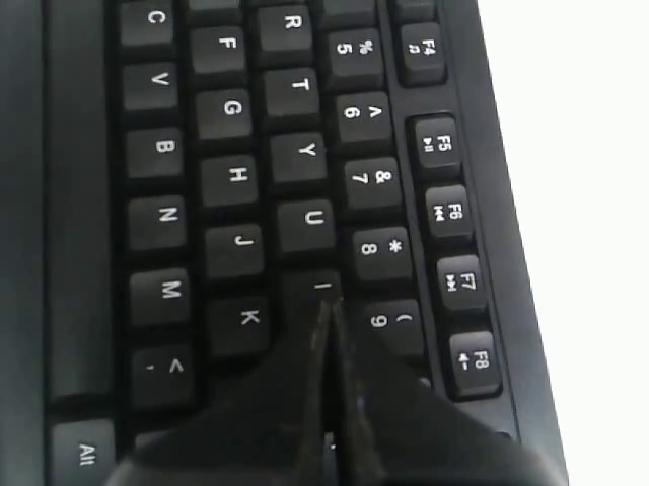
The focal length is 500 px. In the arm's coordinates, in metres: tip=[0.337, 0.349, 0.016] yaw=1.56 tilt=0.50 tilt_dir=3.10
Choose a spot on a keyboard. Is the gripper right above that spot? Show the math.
Keyboard: at (233, 173)
Spot straight below the gripper: (328, 360)
Offset right in the image ≈ -0.027 m
Offset up in the image ≈ 0.048 m
Image right, in the arm's axes = (cos(yaw), sin(yaw)) = (cos(1.56), sin(1.56)) = (0.011, 1.000)
Image up, in the arm's axes = (-sin(yaw), cos(yaw)) = (-1.000, 0.011)
Move = offset right × image right + offset up × image up = -0.027 × (0.011, 1.000) + 0.048 × (-1.000, 0.011) = (-0.048, -0.026) m
New position = tip + move = (0.337, 0.349) + (-0.048, -0.026) = (0.289, 0.323) m
Distance to move = √((-0.048)² + (-0.026)²) = 0.055 m
Lined up (within 0.02 m)? 0.055 ≥ 0.02, so no
